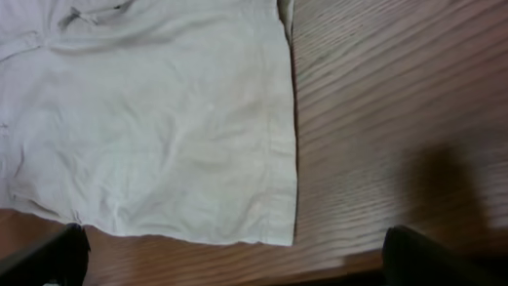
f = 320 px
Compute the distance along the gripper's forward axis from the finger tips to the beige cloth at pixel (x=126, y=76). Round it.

29 centimetres along the approach axis.

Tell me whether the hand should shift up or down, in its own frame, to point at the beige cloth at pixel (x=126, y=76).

Go down.

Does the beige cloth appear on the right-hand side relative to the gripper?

no

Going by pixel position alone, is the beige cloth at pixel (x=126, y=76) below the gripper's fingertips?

No.

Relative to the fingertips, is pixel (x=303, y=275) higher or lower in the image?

In the image, pixel (x=303, y=275) appears lower than the fingertips.

